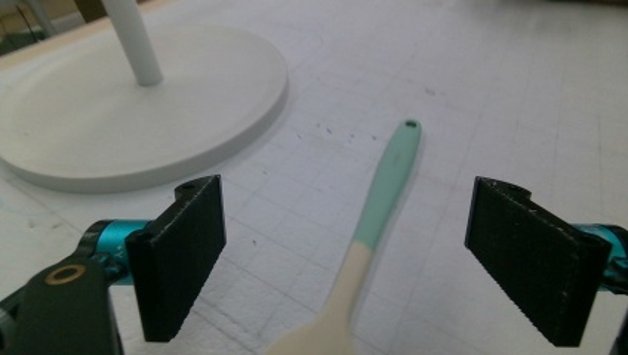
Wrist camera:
Query: In terms of depth, which comes first from the camera: the white stand at (x=141, y=104) or point (x=520, y=175)? Tell me briefly.
Result: Going with point (x=520, y=175).
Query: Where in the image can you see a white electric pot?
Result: The camera can't see the white electric pot from here.
Query: How far away from the viewer does point (x=314, y=120) sit in centimetres? Answer in a sentence.
Result: Its depth is about 22.8 centimetres.
Query: Less than 40 centimetres between the lens and point (x=302, y=218)?
Result: Yes.
Query: Locate the spatula with one point.
Result: (x=384, y=184)
